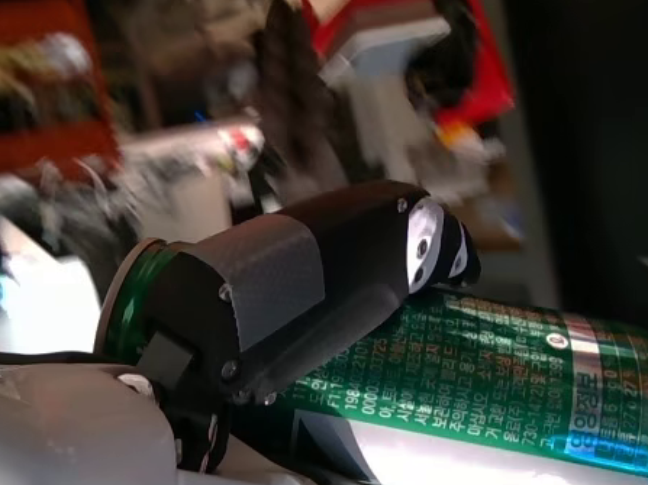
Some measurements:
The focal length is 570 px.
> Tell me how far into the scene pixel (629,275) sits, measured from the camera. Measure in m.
2.75 m
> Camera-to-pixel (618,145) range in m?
2.65 m
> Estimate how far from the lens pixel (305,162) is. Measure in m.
2.29 m
